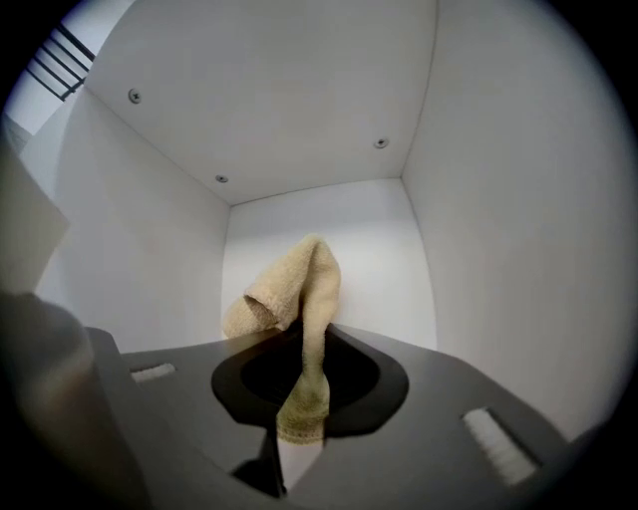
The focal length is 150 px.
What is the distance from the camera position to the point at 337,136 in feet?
0.389

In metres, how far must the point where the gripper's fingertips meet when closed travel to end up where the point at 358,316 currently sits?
0.059

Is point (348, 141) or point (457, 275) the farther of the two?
point (348, 141)

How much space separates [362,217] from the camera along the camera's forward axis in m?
0.166

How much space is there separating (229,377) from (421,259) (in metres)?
0.176

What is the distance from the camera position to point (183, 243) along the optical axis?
135 mm

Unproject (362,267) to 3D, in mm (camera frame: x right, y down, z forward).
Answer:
(45, 16, 153)

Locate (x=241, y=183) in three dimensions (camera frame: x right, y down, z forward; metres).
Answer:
(-0.098, -0.088, 0.170)

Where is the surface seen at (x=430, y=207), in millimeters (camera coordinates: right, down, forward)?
(105, -42, 120)

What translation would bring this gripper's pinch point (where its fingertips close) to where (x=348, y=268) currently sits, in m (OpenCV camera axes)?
(0.038, -0.036, 0.049)

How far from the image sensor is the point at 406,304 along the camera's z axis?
0.438ft

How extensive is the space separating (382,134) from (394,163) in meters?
0.044

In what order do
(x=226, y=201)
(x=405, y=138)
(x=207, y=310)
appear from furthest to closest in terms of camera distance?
(x=226, y=201), (x=207, y=310), (x=405, y=138)

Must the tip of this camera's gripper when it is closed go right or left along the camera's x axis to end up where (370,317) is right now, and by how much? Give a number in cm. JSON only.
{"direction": "right", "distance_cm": 5.8}

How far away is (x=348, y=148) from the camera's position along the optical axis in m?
0.132

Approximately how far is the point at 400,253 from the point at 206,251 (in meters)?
0.230

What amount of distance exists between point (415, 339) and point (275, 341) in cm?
13.4

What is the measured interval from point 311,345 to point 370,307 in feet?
0.240

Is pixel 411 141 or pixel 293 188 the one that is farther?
pixel 293 188

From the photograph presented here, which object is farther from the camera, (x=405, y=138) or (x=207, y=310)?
(x=207, y=310)

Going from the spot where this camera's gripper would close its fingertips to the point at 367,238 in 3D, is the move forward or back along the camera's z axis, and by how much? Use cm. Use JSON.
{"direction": "forward", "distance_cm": 5.2}

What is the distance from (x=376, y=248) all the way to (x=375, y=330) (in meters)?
0.084

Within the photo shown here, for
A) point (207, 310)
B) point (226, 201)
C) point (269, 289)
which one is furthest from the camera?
point (226, 201)

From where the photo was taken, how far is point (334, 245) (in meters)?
0.165

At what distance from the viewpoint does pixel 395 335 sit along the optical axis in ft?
0.421

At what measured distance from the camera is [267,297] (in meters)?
0.083

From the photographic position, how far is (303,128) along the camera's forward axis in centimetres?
11.0
